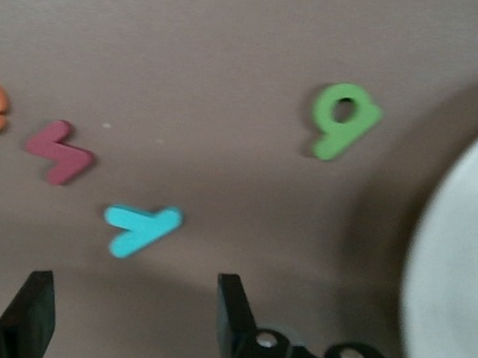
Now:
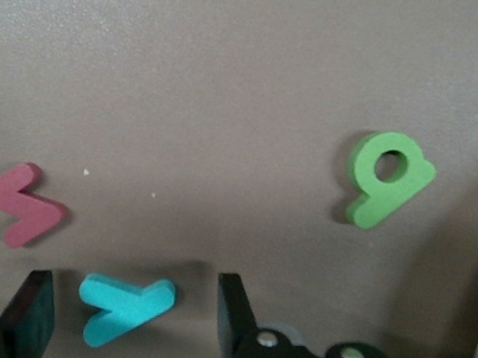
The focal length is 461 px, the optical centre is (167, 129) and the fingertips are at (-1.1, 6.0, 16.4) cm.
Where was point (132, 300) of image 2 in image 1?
[148, 221]
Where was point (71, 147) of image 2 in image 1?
[94, 106]
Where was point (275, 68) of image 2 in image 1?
[251, 36]
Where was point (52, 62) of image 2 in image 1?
[76, 40]
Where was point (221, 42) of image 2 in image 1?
[207, 17]
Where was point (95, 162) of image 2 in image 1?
[113, 118]
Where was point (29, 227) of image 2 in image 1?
[64, 169]
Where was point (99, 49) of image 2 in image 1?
[111, 28]
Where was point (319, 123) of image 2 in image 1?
[288, 79]
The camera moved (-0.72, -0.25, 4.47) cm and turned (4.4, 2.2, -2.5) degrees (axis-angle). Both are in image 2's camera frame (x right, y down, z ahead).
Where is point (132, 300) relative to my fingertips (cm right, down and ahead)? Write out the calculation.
In image 1: (148, 221)
Lens distortion: small
Corrected for the turn = (148, 221) rotated by (-4.4, -2.2, 2.5) degrees = (125, 257)
Shift in y = 257 - 300 = -43 px
Pixels from centre = 257 - 129 = 128 px
Depth = (focal length × move down - pixels from centre × move ahead) / shift = (461 × (-0.25) - 128 × 4.47) / (-43) = (-115.25 - 572.16) / (-43) = -687.41 / (-43) = 16.0 cm
Right of the camera = (x - centre x) × depth / focal length = (132 - 167) × 16.0 / 461 = -1.2 cm
Down from the camera = (y - centre y) × depth / focal length = (300 - 129) × 16.0 / 461 = 5.9 cm
Offset = (right, down, depth) - fingertips = (-1.2, 5.9, 16.0) - (-1.1, 6.0, 16.4) = (-0.1, -0.1, -0.4) cm
Between the fingers? yes
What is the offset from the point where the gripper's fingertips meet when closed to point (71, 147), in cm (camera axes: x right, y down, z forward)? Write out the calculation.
In image 1: (94, 106)
Lens distortion: small
Corrected for the turn = (94, 106) rotated by (-4.4, -2.2, 2.5) degrees = (76, 138)
Shift in y = 138 - 147 = -9 px, too small to triangulate
Depth by eye ≈ 16.3 cm
Right of the camera = (x - centre x) × depth / focal length = (71 - 167) × 16.3 / 461 = -3.4 cm
Down from the camera = (y - centre y) × depth / focal length = (147 - 129) × 16.3 / 461 = 0.6 cm
Offset = (right, down, depth) - fingertips = (-3.4, 0.6, 16.3) - (-1.1, 6.0, 16.4) = (-2.3, -5.4, -0.1) cm
Between the fingers? no
